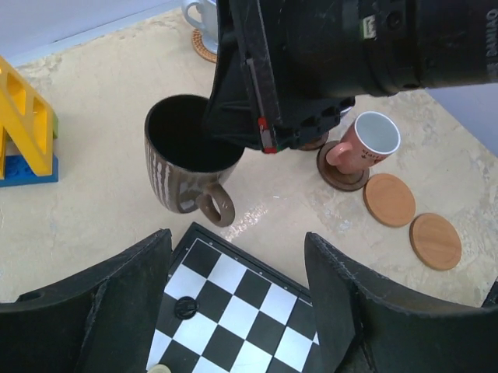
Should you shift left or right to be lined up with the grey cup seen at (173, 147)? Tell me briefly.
Looks like left.
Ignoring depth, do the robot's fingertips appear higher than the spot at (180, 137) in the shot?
No.
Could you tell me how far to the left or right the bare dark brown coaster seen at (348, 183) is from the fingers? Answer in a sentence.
My estimate is 15.6 cm right.
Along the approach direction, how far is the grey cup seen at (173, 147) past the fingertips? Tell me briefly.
About 10.8 cm along the axis.
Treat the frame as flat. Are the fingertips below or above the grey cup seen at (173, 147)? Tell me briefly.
The fingertips appear below the grey cup seen at (173, 147) in the frame.
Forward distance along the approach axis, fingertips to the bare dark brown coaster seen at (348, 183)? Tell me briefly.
Around 23.9 cm forward.
